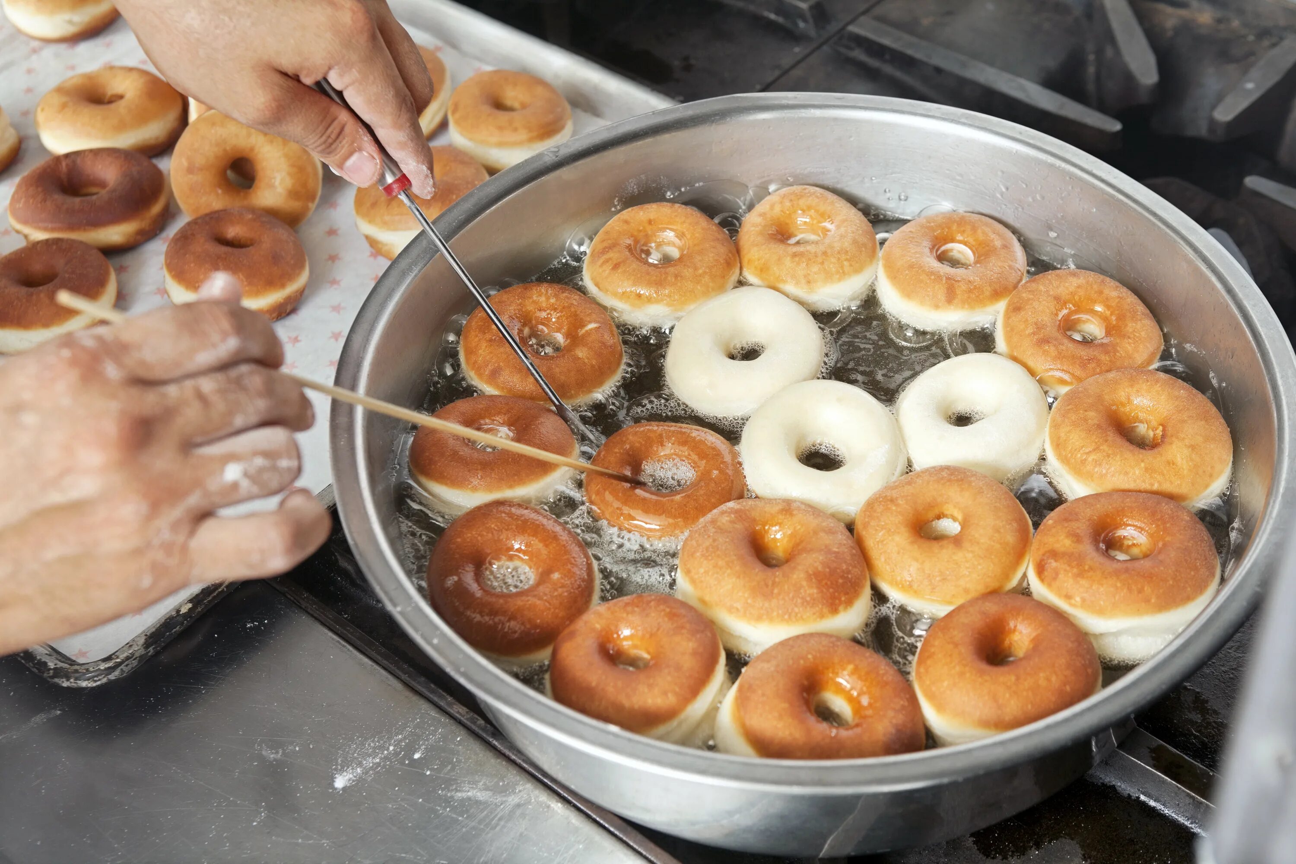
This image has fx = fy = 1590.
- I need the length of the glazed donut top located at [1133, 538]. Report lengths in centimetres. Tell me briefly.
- Around 8.0 cm, longest side.
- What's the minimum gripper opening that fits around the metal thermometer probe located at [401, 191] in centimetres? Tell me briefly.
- Around 0.4 cm, I'd say.
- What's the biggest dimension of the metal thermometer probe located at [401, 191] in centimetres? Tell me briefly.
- 21.7 cm, roughly.
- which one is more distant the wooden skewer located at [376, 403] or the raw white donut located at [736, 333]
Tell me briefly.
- Probably the raw white donut.
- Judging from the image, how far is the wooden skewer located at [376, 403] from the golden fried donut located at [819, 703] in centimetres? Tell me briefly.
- Roughly 22.2 cm in a straight line.
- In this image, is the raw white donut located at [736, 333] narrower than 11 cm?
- Yep.
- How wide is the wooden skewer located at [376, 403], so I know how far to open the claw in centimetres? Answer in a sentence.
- It measures about 0.4 cm.
